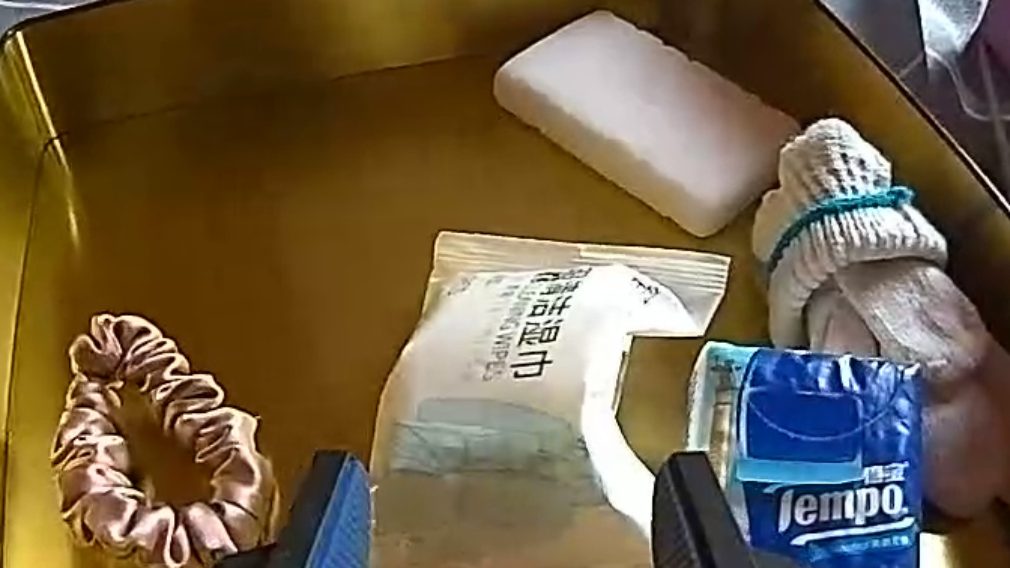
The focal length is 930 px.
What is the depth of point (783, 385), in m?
0.199
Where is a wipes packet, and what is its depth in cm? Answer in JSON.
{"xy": [513, 382], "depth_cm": 19.5}
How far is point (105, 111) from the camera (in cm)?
32.7
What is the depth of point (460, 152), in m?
0.320
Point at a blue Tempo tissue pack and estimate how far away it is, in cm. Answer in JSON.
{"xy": [830, 471], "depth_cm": 18.4}
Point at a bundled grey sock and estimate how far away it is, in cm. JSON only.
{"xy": [858, 263], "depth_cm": 23.4}
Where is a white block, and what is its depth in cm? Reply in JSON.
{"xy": [651, 117], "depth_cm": 30.9}
